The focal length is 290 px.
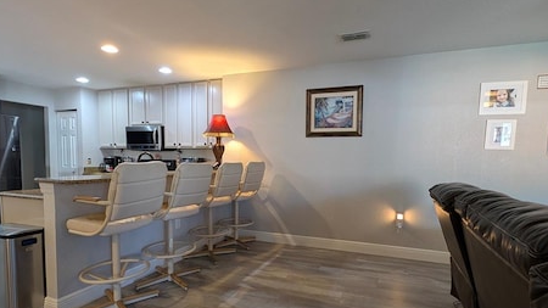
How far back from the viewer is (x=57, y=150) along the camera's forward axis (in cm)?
551

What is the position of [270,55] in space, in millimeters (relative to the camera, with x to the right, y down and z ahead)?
(-22, -1134, 3489)

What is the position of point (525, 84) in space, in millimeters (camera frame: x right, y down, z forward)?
(2624, -713, 2970)

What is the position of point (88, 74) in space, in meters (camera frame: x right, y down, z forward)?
(-2.73, -1.15, 4.53)

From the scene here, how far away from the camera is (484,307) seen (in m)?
1.40

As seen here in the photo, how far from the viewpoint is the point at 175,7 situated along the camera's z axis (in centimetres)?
245

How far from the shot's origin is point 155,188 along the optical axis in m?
2.10

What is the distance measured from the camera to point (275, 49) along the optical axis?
329cm

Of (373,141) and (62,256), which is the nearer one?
(62,256)

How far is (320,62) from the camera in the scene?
3751 millimetres

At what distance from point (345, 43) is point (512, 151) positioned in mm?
2126

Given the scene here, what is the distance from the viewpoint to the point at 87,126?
540 cm

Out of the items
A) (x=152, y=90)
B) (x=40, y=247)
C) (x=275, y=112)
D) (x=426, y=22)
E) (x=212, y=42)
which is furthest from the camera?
(x=152, y=90)

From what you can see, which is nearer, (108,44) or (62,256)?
(62,256)

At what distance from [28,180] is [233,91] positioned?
14.6 feet

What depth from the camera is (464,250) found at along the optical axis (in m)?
1.56

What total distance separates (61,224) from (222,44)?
2.21 m

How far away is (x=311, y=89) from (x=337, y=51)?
66 cm

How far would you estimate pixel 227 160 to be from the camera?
174 inches

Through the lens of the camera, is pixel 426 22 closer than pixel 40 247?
No

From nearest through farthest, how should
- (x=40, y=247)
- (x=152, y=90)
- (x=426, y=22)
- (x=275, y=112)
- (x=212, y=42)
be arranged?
(x=40, y=247)
(x=426, y=22)
(x=212, y=42)
(x=275, y=112)
(x=152, y=90)

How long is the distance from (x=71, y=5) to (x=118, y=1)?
1.36ft

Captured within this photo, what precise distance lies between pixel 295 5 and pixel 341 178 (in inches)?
83.4
